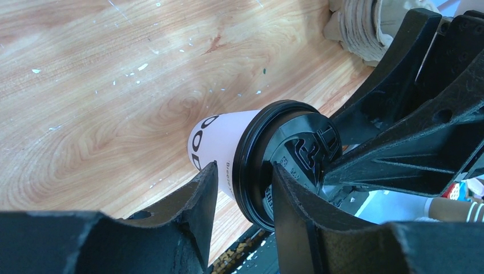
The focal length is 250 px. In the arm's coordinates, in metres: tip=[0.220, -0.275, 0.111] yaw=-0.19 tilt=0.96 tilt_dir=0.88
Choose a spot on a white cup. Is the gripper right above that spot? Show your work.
White cup: at (216, 134)
Spot straight below the gripper: (244, 168)
Offset right in the picture ≈ 0.006 m, after correcting for the viewing angle (in raw pixels, the point is left of the landing spot)
Offset up in the picture ≈ 0.016 m
Picture right, in the arm's axes = (cos(yaw), sin(yaw)) = (cos(-0.19), sin(-0.19)) = (0.982, -0.189)
Picture up, in the arm's axes = (-sin(yaw), cos(yaw)) = (0.189, 0.982)
Move = offset right × picture right + offset up × picture up = 0.006 × (0.982, -0.189) + 0.016 × (0.189, 0.982) = (0.009, 0.015) m
Target = tip + move = (0.220, -0.275) + (0.009, 0.015) = (0.229, -0.260) m
Distance to move = √(0.009² + 0.015²) = 0.017 m
Lined up (within 0.02 m)? 0.017 < 0.02, so yes
